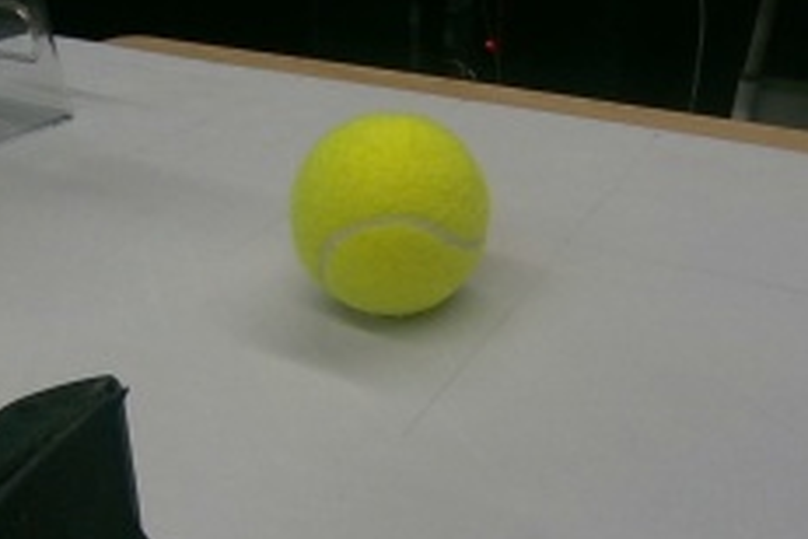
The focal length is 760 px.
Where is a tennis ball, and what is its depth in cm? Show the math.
Position in the image: (390, 197)
Opposite edges: (390, 113), (390, 313)
Apparent span = 313 - 113 = 200 px
Actual span ~ 6.2 cm
Distance = focal length * actual span / apparent span = 760 * 6.2 / 200 = 23.6 cm
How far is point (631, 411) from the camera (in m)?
0.225
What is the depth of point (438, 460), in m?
0.209
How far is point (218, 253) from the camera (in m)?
0.305
